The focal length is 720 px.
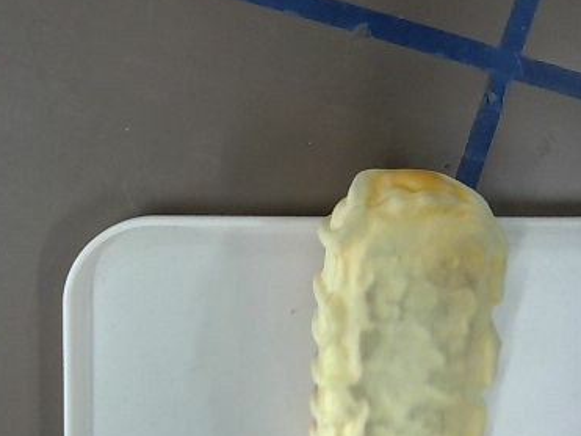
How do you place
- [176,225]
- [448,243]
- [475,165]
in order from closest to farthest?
[448,243]
[176,225]
[475,165]

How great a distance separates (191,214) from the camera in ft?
0.941

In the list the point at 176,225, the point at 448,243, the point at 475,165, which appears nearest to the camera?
the point at 448,243

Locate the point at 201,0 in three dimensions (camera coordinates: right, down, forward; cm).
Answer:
(-3.3, -8.2, 26.8)

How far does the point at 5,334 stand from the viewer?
28.3 centimetres

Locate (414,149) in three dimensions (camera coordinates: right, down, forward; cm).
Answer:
(5.0, -2.8, 30.0)

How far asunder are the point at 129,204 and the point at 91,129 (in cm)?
3.3

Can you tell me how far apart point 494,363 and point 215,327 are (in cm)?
10.8

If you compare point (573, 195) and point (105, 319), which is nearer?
point (105, 319)

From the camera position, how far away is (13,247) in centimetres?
27.5

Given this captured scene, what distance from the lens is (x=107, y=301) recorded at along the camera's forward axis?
286 millimetres

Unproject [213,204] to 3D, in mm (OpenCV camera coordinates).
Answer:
(-31, -5, 288)

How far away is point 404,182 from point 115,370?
0.138m

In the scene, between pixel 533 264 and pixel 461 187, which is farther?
pixel 533 264

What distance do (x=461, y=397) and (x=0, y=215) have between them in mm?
187

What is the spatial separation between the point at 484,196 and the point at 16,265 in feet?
0.633

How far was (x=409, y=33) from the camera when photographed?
0.288 meters

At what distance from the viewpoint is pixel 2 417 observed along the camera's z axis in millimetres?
290

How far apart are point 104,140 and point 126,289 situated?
6.0 centimetres

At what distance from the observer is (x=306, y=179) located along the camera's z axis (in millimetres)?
293

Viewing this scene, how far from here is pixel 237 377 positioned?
0.997 ft

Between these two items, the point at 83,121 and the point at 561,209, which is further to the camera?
the point at 561,209

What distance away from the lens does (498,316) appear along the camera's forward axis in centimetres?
32.2
